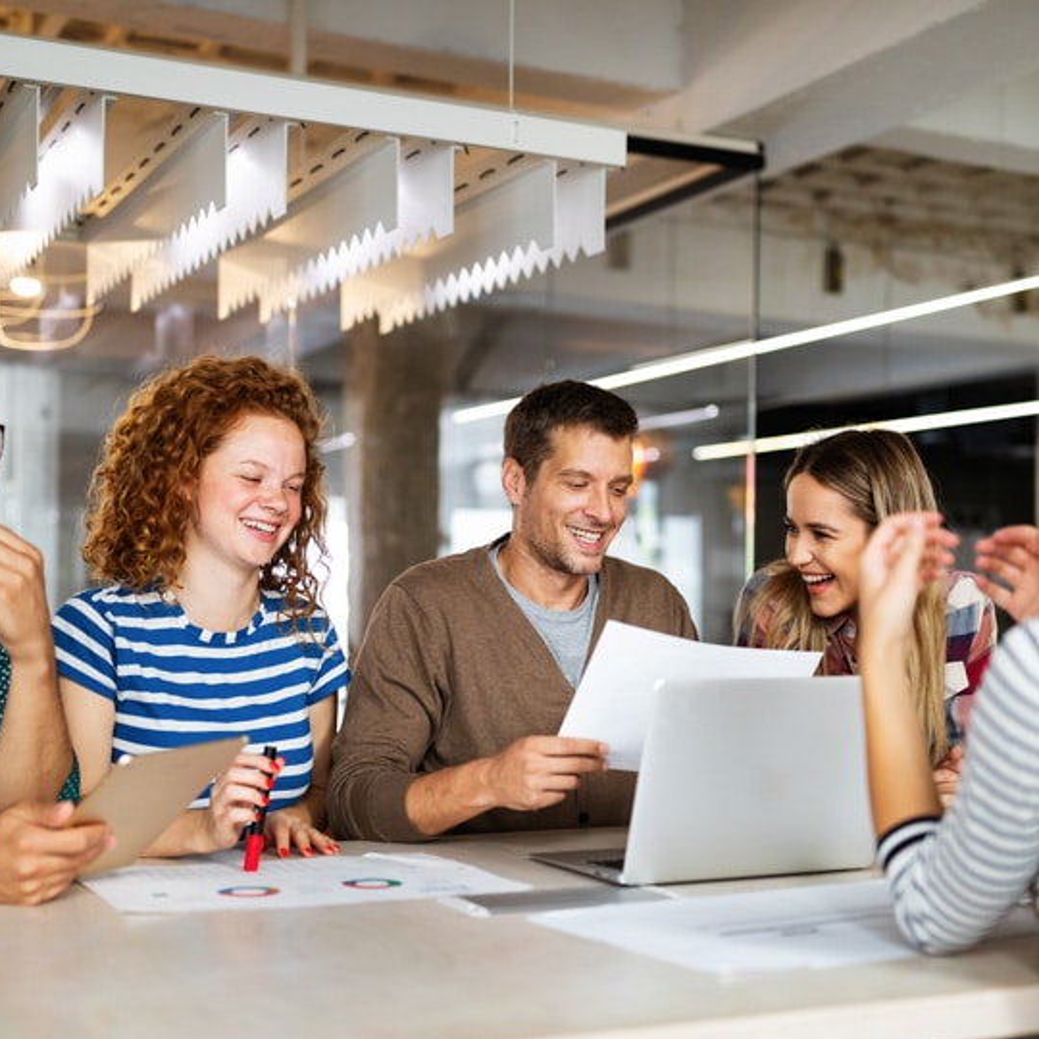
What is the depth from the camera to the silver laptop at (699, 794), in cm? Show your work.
Edge pixels: (560, 854), (872, 828)
Real size parallel to the image plane ≈ 35.7 cm
Size in the image = sqrt((872 - 560)^2 + (854 - 828)^2) = 313 px
Focal length ≈ 1550 px
Distance = focal length * real size / size in the image = 1550 * 35.7 / 313 = 176.8 cm
